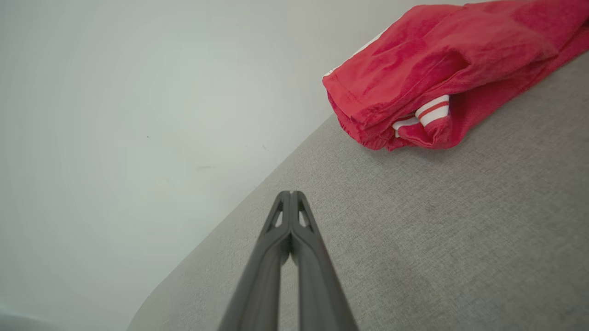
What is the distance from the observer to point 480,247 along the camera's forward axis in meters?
0.141

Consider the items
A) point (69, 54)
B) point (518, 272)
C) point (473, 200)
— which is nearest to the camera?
point (518, 272)

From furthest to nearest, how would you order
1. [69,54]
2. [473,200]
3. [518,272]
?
1. [69,54]
2. [473,200]
3. [518,272]

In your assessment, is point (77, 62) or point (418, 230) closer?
point (418, 230)

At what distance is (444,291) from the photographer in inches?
5.55

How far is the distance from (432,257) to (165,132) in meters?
0.351

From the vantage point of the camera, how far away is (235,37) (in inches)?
12.50

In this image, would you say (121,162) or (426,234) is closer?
(426,234)

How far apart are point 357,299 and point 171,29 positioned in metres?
0.372

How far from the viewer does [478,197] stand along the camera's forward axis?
15.7 centimetres

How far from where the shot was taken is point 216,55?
0.314 m

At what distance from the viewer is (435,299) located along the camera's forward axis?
0.142 metres

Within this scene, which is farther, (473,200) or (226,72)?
(226,72)

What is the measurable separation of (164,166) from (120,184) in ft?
0.242

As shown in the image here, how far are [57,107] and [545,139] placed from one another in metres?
0.512

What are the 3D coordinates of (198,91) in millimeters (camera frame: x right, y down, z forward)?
(-135, -104, 322)

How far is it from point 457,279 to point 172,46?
0.385 meters

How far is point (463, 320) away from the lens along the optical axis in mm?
127

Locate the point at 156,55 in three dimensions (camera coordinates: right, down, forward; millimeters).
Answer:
(-181, -145, 296)

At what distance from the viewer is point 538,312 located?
0.107 m

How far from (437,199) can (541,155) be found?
7.0 cm

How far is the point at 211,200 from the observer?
1.258ft

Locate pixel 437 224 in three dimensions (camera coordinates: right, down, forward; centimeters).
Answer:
(10.8, 4.5, 16.7)
